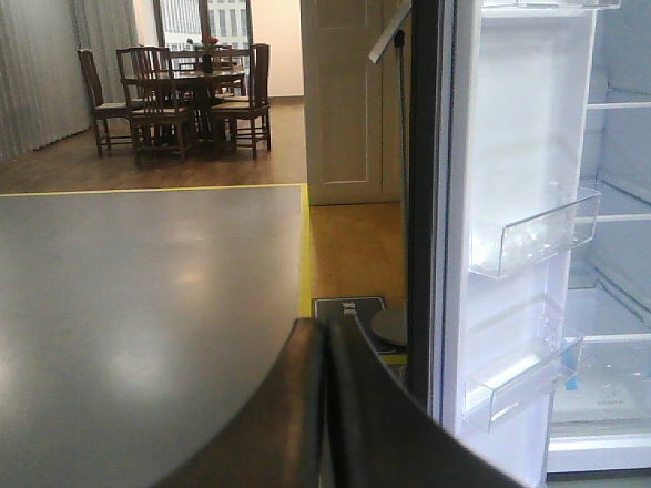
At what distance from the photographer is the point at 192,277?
101.29 inches

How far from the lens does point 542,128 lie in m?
0.91

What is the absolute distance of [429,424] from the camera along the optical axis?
0.252ft

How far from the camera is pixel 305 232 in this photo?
3117 mm

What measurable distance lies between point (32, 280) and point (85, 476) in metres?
1.49

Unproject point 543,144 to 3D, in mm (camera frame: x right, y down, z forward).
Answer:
(369, -168, 925)

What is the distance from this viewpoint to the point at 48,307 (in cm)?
233.8

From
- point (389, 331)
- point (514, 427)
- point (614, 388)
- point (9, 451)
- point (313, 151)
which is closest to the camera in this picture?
point (514, 427)

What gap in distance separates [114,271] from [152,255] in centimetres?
22.8

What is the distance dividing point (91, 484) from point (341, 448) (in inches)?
60.92

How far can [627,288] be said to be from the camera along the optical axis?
57.46 inches

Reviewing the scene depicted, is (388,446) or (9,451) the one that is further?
(9,451)

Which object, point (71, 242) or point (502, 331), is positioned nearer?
point (502, 331)

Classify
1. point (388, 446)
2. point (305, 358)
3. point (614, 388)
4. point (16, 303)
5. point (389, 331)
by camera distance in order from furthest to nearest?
point (16, 303)
point (389, 331)
point (614, 388)
point (305, 358)
point (388, 446)

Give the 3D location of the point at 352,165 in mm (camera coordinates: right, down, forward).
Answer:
(180, -528, 3671)

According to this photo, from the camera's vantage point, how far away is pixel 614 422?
1.35 meters

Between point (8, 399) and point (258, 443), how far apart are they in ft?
6.51

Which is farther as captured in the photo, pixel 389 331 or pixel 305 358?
pixel 389 331

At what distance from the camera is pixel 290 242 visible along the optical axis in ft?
9.69

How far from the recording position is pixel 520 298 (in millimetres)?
1001

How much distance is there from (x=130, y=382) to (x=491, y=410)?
126.0 cm

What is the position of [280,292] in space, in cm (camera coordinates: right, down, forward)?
(-19.5, 20.7, 237.0)

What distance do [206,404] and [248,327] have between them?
455mm
